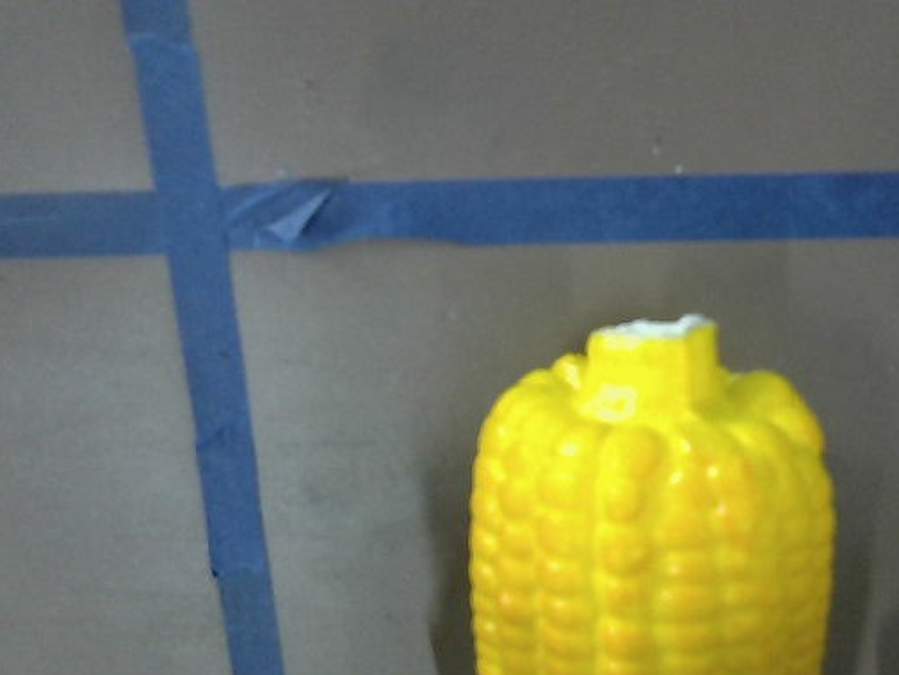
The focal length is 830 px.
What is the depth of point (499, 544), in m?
0.107
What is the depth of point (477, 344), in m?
0.135
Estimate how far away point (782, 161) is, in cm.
12.5
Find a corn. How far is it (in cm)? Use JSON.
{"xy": [652, 490], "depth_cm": 9.7}
